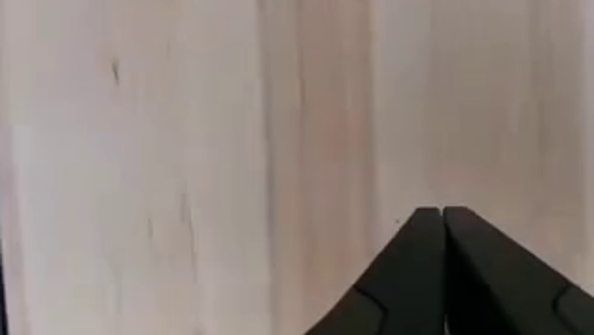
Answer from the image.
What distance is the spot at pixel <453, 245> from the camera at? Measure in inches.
3.5 inches
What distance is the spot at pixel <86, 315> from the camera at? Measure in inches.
6.4 inches
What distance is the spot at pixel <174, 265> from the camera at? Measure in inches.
6.1 inches
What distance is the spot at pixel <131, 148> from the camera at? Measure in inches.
6.1 inches
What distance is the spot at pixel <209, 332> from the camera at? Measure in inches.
6.0 inches
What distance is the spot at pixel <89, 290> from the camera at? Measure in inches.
6.4 inches
